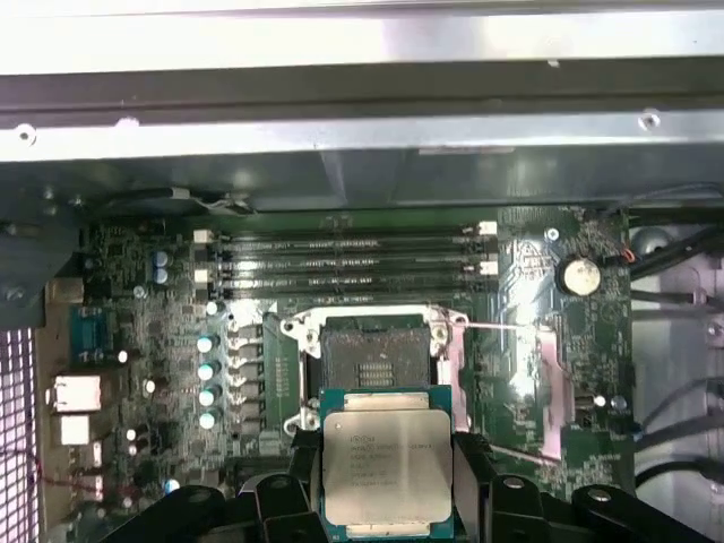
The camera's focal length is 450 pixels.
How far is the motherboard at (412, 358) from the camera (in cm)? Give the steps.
Actual size: about 30.2 cm
Endpoints: (67, 374), (631, 349)
Apparent size = sqrt((631 - 67)^2 + (374 - 349)^2) = 565 px
Distance = focal length * actual size / apparent size = 450 * 30.2 / 565 = 24.1 cm
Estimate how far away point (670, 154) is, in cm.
12.0
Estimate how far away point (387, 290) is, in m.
0.248
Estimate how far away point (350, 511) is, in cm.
15.1
